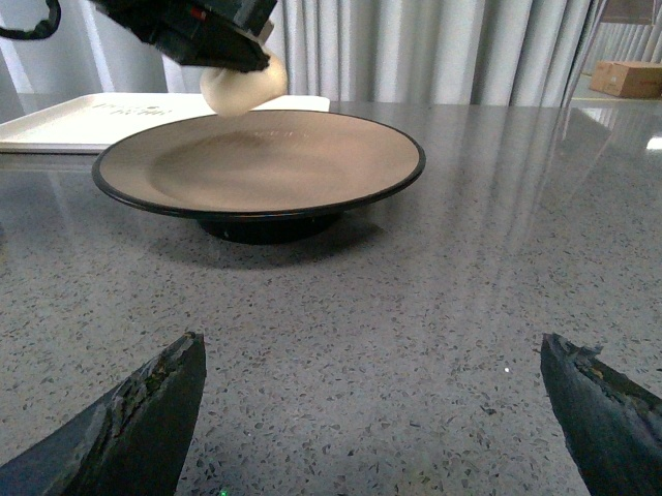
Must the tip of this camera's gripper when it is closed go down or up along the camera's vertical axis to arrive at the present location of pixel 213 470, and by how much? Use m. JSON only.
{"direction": "down", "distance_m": 0.052}

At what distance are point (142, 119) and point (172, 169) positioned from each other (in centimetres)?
29.7

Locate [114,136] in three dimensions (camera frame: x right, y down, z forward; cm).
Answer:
(-25.7, -13.7, 48.4)

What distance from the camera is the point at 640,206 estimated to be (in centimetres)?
33.5

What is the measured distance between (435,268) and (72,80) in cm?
79.4

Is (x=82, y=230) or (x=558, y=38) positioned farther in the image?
(x=558, y=38)

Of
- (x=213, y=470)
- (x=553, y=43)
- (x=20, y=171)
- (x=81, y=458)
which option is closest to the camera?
(x=81, y=458)

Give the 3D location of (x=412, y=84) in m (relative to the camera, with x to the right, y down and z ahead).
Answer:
(0.139, -0.290, 0.704)

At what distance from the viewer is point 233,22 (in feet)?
0.795

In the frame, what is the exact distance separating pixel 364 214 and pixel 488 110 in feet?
1.474

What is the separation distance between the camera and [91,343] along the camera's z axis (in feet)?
0.634

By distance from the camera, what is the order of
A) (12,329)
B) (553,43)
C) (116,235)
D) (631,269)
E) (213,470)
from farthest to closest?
(553,43)
(116,235)
(631,269)
(12,329)
(213,470)

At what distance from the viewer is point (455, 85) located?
2.243 ft

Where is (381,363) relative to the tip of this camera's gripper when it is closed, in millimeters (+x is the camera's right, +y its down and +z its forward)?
(14, 27, 83)

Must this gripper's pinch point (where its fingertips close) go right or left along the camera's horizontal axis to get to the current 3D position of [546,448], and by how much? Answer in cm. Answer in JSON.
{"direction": "right", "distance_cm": 7.0}

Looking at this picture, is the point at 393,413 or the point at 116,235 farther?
the point at 116,235

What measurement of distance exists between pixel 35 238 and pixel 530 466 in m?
0.319

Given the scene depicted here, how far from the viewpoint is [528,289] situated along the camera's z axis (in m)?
0.233

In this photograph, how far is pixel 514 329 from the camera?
204 millimetres

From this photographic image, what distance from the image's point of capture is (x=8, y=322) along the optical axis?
20.5 cm

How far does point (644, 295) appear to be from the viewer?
9.03 inches

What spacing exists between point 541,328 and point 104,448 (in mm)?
199

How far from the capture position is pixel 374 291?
230 millimetres

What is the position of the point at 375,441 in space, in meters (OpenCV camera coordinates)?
(0.016, 0.069, 0.150)

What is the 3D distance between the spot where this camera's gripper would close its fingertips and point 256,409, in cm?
8.2

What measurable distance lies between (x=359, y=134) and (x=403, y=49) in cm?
38.9

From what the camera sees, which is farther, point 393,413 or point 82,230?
point 82,230
